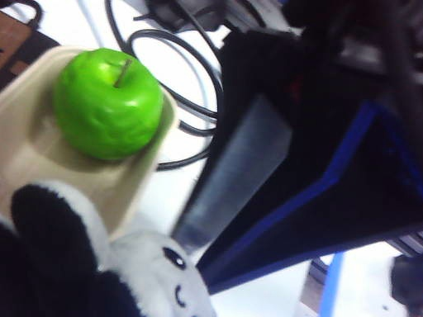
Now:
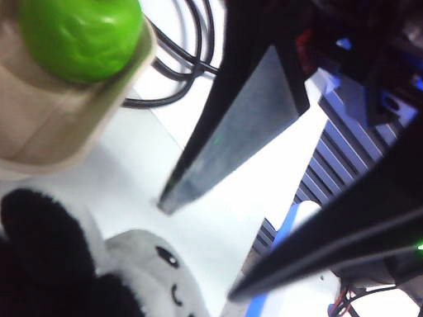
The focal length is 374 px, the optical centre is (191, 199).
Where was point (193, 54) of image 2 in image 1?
[215, 110]
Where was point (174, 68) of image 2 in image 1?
[200, 127]
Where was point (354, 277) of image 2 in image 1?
[421, 303]
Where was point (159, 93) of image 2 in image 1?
[188, 152]
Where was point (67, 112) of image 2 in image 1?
[106, 188]
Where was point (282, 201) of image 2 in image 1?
hidden
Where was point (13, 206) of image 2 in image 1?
on the gripper
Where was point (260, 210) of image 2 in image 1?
hidden
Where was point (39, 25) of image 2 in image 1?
[73, 119]
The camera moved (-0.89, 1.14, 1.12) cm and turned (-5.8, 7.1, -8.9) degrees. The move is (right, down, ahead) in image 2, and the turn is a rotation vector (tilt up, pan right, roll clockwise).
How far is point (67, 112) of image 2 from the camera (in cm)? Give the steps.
Same point in image 1: (106, 188)
Lens distortion: small
With the camera's turn undone = (106, 188) rotated by (5.8, -7.1, 8.9) degrees = (61, 131)
Shift in y = 131 - 112 = 19 px
Pixels from centre = 131 - 199 = -68 px
Depth = (focal length * move down - pixels from centre * move ahead) / shift = (374 * 1.14 - (-68) * 1.12) / 19 = (426.36 - (-76.16)) / 19 = 502.52 / 19 = 26.4 cm
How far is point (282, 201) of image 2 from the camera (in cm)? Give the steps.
Same point in image 1: hidden, so can't triangulate
Depth ≈ 40.7 cm
